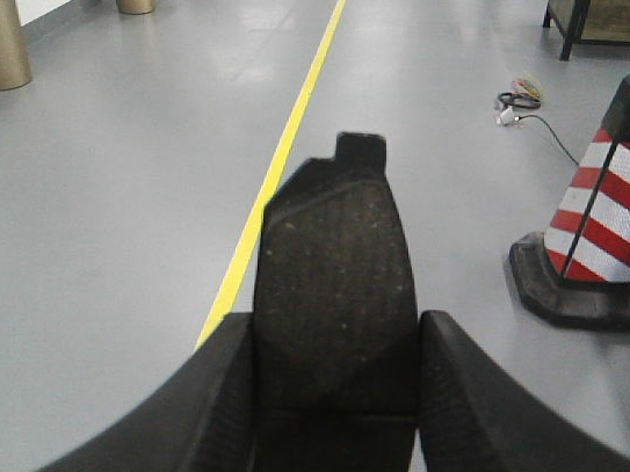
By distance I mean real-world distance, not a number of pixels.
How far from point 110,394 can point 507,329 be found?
100.7 centimetres

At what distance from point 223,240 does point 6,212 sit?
76.9 cm

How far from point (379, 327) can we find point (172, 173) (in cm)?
214.2

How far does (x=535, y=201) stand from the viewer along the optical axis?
2.025 meters

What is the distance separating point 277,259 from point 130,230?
1862 mm

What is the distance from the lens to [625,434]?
1.283 metres

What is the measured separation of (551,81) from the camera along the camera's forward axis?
291.0 centimetres

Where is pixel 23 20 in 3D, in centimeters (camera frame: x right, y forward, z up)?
(-163.1, 325.7, 121.5)

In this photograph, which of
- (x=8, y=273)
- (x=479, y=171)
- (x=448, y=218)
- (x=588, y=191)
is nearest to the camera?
(x=588, y=191)

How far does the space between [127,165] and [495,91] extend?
1783 mm

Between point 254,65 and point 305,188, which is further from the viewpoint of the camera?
point 254,65

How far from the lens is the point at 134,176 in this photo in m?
2.161

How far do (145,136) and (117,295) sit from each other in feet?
3.265

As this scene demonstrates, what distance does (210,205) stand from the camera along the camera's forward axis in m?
1.998

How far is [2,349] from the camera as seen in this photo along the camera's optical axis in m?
1.489

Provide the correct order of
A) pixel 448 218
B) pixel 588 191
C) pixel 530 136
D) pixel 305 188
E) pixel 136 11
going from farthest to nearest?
pixel 136 11 → pixel 530 136 → pixel 448 218 → pixel 588 191 → pixel 305 188

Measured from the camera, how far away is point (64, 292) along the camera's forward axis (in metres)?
1.655

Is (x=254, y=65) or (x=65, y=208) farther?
(x=254, y=65)

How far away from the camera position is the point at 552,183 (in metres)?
2.123

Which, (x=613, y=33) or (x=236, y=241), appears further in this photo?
(x=613, y=33)

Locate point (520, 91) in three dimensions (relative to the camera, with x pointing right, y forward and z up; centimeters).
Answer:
(98.1, 269.3, 69.4)

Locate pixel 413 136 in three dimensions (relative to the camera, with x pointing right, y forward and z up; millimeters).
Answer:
(423, 2431, 428)

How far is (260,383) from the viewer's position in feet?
0.387
